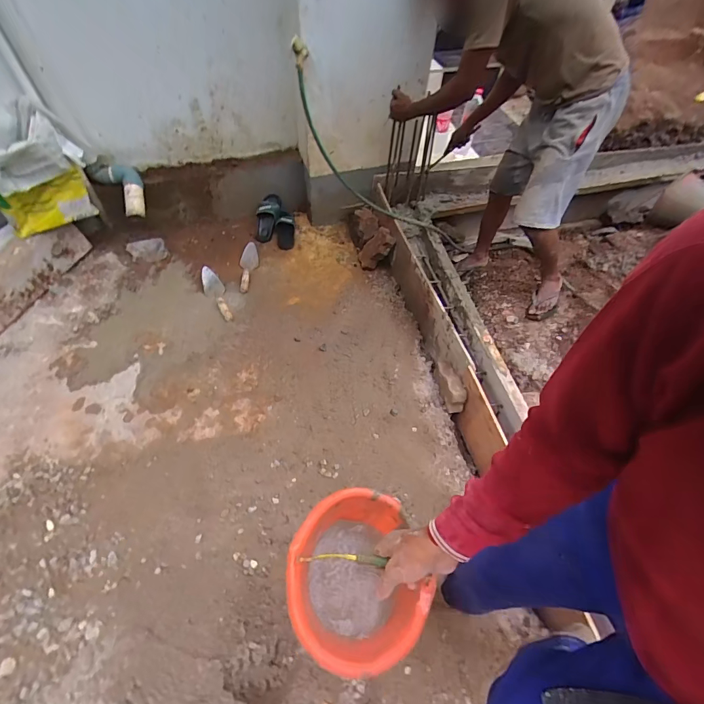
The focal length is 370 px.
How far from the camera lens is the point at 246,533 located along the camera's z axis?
1157 mm

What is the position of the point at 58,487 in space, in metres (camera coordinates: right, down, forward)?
(-0.953, 0.439, 1.213)

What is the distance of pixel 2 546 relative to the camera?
1017mm

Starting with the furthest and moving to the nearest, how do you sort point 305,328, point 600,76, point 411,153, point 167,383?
1. point 411,153
2. point 305,328
3. point 167,383
4. point 600,76

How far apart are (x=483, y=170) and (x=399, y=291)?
0.88 meters

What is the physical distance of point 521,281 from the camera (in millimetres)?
1928

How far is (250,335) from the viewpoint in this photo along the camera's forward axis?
164.0cm

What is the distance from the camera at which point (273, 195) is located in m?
1.89

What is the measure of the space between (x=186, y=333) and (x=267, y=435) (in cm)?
61.9

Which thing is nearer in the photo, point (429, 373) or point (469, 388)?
point (469, 388)

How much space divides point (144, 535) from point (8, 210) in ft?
4.51

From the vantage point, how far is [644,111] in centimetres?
206.3

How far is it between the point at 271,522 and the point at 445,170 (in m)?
1.85

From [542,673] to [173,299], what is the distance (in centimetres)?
179.6

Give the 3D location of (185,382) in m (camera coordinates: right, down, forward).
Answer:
(-0.659, 0.121, 1.483)

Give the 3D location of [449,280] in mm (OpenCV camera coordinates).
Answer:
(450, -329, 1731)

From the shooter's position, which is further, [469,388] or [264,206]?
[264,206]

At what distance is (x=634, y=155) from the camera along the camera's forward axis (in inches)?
79.20

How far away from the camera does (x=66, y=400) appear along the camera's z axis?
4.661ft

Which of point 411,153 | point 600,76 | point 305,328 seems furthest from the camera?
point 411,153

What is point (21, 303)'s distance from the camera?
63.10 inches

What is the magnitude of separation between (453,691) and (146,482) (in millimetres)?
1080

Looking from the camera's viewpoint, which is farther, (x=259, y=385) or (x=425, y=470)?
(x=259, y=385)
